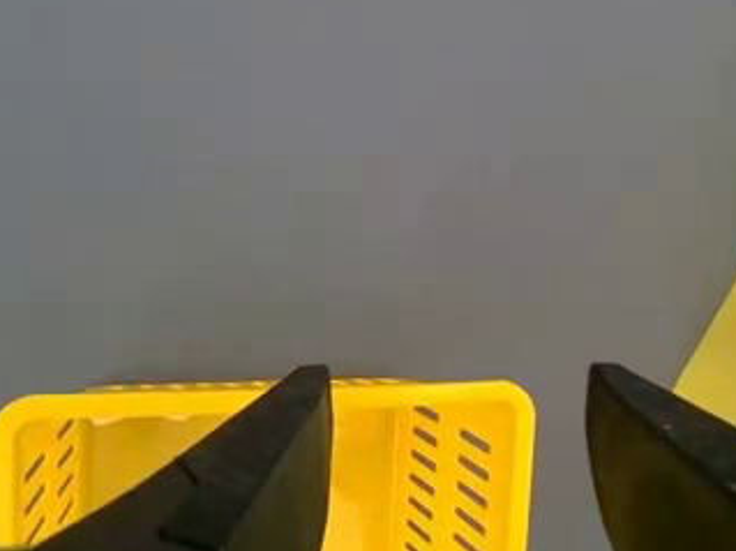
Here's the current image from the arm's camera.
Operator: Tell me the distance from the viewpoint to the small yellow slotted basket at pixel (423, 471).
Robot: 8.3 inches
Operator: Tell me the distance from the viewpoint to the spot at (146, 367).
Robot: 8.0 inches
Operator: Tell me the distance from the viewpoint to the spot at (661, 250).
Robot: 9.4 inches
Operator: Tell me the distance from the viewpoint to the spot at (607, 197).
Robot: 9.1 inches
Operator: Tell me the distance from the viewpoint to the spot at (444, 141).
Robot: 8.4 inches
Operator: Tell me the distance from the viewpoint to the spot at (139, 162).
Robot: 7.6 inches
